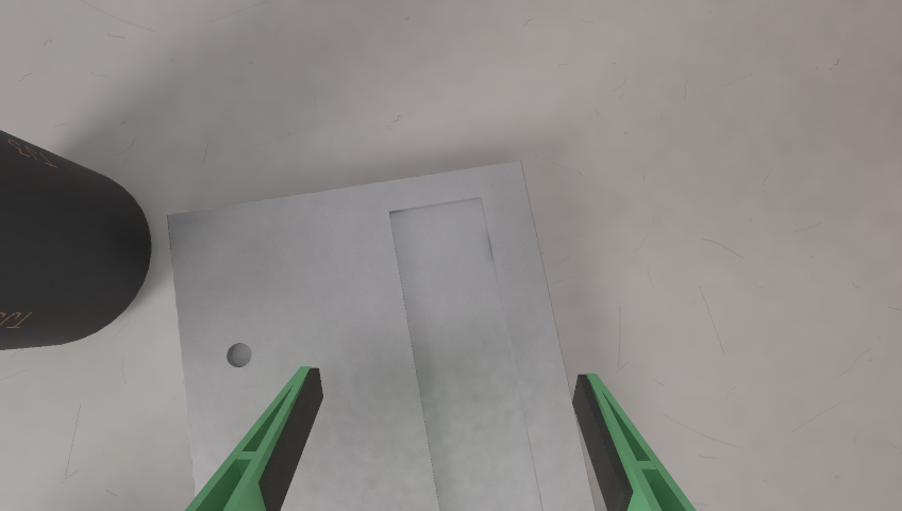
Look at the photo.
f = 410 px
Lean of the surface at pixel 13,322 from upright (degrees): 0
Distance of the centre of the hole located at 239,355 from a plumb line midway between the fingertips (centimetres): 7
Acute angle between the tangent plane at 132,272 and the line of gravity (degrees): 0
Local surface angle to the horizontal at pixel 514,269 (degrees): 0
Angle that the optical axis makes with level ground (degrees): 81
